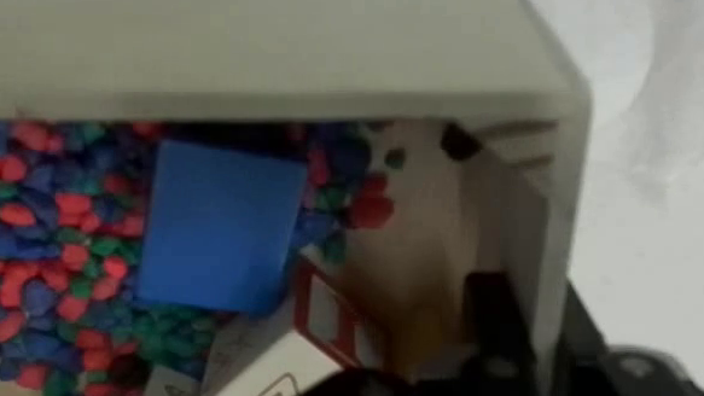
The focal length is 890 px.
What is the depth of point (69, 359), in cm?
23.2
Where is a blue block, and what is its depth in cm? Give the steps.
Location: (225, 202)
Endpoints: (146, 217), (290, 242)
Size in the image = √((290 - 146)² + (242 - 217)²) = 146 px
Real size ≈ 3.3 cm
Depth = focal length · real size / size in the image = 890 · 3.3 / 146 = 20.1 cm
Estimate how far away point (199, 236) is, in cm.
20.3
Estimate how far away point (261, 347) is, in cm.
20.2
